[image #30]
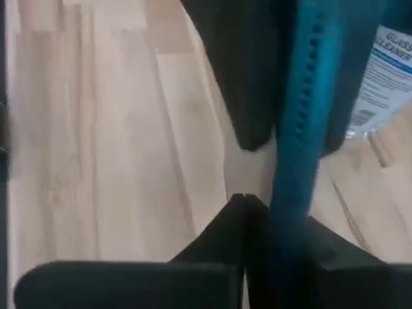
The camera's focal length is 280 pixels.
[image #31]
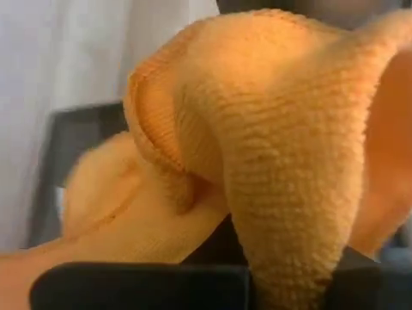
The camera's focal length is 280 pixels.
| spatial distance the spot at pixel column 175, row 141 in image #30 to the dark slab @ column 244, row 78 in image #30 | 20.7cm |
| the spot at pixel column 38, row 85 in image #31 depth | 23.5cm |
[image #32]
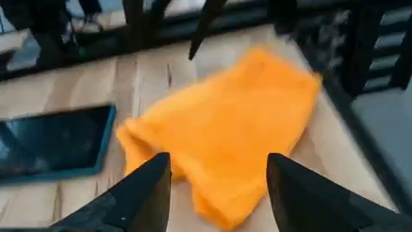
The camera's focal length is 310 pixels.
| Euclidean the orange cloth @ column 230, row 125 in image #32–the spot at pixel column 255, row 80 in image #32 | 6.7cm |
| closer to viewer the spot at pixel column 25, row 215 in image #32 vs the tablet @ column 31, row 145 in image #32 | The spot at pixel column 25, row 215 in image #32 |
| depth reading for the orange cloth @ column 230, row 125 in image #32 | 30.0cm |
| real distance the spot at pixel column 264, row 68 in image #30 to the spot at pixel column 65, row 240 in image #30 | 21.9cm |
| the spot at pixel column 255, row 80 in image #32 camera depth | 33.6cm |
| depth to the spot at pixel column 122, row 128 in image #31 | 26.7cm |
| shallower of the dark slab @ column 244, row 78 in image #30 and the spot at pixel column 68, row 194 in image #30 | The dark slab @ column 244, row 78 in image #30 |
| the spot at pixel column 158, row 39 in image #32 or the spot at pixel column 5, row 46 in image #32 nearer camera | The spot at pixel column 158, row 39 in image #32 |
